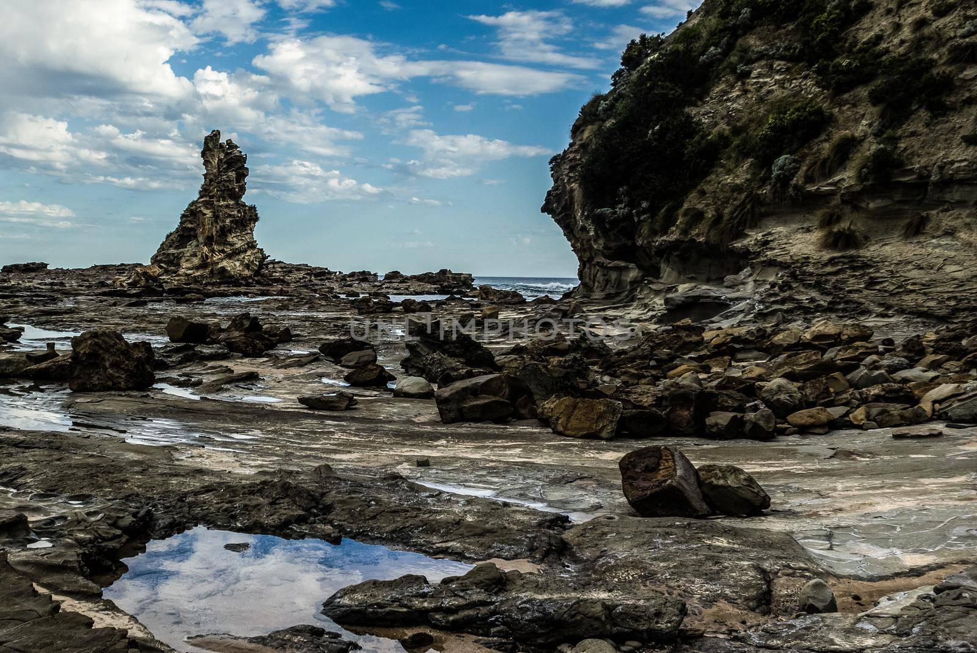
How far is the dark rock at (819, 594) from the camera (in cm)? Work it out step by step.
Edge pixels: (797, 601), (836, 601)
Physical size ≈ 23.6 cm
Size in the image = 836 − 797 = 39 px
Focal length ≈ 700 px
Depth = focal length × physical size / size in the image = 700 × 23.6 / 39 = 423.6 cm
